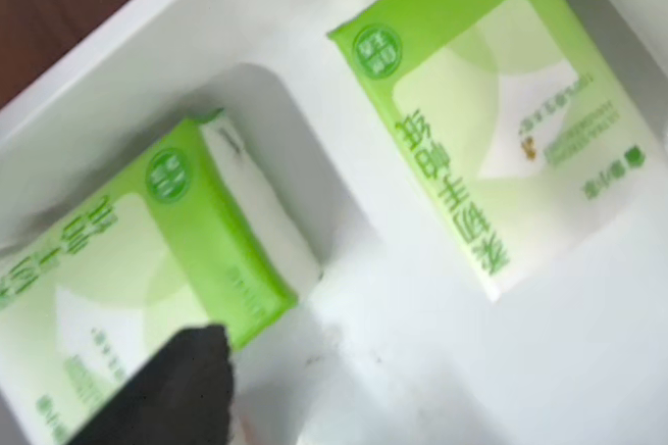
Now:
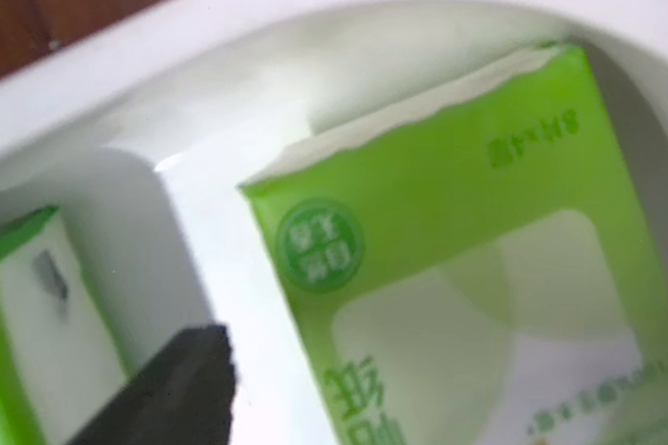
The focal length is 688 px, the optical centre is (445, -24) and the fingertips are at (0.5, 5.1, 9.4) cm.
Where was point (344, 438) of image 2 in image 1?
[412, 162]
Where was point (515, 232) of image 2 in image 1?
[485, 16]
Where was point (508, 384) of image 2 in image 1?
[500, 107]
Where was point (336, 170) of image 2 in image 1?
[377, 9]
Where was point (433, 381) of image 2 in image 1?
[457, 114]
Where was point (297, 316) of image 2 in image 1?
[371, 98]
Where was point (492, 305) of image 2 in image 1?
[481, 62]
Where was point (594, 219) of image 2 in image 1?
out of view
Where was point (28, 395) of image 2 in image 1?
[231, 194]
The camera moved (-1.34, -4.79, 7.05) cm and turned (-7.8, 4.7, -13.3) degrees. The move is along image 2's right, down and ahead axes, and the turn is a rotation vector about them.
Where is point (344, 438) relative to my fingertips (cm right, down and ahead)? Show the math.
Match in image 1: (412, 162)
Lens distortion: small
Without the rotation = (412, 162) rotated by (7.8, -4.7, 13.3) degrees = (326, 48)
Disparity in y = 48 - 438 = -390 px
Pixels from centre = 48 - (-24) = 72 px
Depth = (focal length * move down - pixels from centre * move ahead) / disparity = (688 * (-4.79) - 72 * 7.05) / (-390) = (-3295.52 - 507.6) / (-390) = -3803.12 / (-390) = 9.8 cm
Right of the camera ~ -1.5 cm
Down from the camera ~ 6.1 cm
From the fingertips = (right, down, depth) - fingertips = (-1.5, 6.1, 9.8) - (0.5, 5.1, 9.4) = (-2.0, 1.0, 0.4) cm
Between the fingers? maybe
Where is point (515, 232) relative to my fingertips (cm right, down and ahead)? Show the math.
Match in image 1: (485, 16)
Lens distortion: small
Without the rotation = (485, 16) rotated by (7.8, -4.7, 13.3) degrees = (430, -75)
Disparity in y = -75 - 232 = -307 px
Pixels from centre = -75 - (-24) = -51 px
Depth = (focal length * move down - pixels from centre * move ahead) / disparity = (688 * (-4.79) - (-51) * 7.05) / (-307) = (-3295.52 - (-359.55)) / (-307) = -2935.97 / (-307) = 9.6 cm
Right of the camera ~ 1.0 cm
Down from the camera ~ 3.3 cm
From the fingertips = (right, down, depth) - fingertips = (1.0, 3.3, 9.6) - (0.5, 5.1, 9.4) = (0.5, -1.8, 0.2) cm
Between the fingers? maybe
